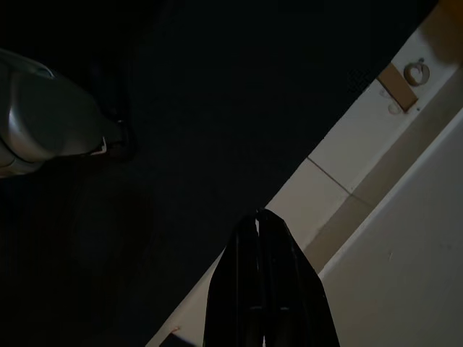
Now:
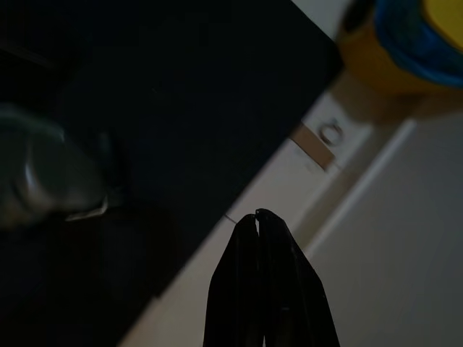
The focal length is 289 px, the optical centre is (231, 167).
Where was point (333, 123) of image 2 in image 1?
[420, 62]
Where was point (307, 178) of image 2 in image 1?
[387, 121]
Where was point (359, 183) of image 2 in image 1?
[450, 122]
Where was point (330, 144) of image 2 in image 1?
[414, 84]
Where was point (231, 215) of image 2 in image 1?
[312, 156]
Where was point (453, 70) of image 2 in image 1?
out of view
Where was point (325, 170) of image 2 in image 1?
[406, 113]
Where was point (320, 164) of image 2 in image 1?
[402, 106]
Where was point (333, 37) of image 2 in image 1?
out of view
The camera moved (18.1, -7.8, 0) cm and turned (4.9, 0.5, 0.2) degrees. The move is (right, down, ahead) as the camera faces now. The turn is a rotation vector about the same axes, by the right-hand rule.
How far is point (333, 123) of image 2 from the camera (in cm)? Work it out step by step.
Match in image 1: (420, 62)
Lens distortion: small
Without the rotation = (420, 62) rotated by (-4.9, -0.5, -0.2) degrees = (411, 89)
Disparity in x = 411 − 333 = 78 px
Pixels from centre = 411 − 231 = 180 px
Depth = (focal length × move right − pixels from centre × move ahead) ÷ disparity = (289 × 18.1 − 180 × 0) ÷ 78 = (5230.9 − 0) ÷ 78 = 5230.9 ÷ 78 = 67.1 cm
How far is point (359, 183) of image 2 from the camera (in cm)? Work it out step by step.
Match in image 1: (450, 122)
Lens distortion: small
Without the rotation = (450, 122) rotated by (-4.9, -0.5, -0.2) degrees = (444, 147)
Disparity in x = 444 − 359 = 85 px
Pixels from centre = 444 − 231 = 213 px
Depth = (focal length × move right − pixels from centre × move ahead) ÷ disparity = (289 × 18.1 − 213 × 0) ÷ 85 = (5230.9 − 0) ÷ 85 = 5230.9 ÷ 85 = 61.5 cm
